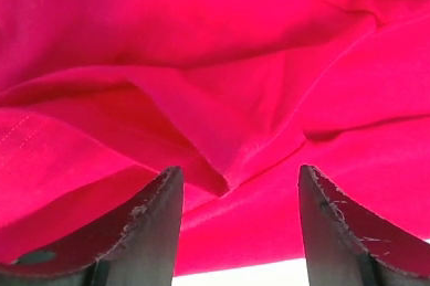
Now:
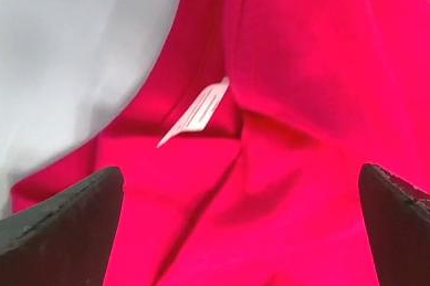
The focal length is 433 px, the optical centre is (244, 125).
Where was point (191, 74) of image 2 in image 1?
out of view
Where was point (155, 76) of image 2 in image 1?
out of view
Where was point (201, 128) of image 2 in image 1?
out of view
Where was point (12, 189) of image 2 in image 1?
out of view
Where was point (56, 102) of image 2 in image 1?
out of view
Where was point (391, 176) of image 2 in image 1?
on the gripper
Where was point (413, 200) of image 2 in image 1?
on the gripper
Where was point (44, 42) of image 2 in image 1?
out of view
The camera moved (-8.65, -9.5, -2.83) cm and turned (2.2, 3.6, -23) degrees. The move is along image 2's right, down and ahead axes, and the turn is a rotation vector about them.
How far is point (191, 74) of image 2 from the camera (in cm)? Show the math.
Match in image 1: out of view, so can't triangulate
Estimated depth ≈ 18.1 cm
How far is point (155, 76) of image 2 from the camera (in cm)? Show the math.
Match in image 1: out of view, so can't triangulate
Estimated depth ≈ 17.9 cm
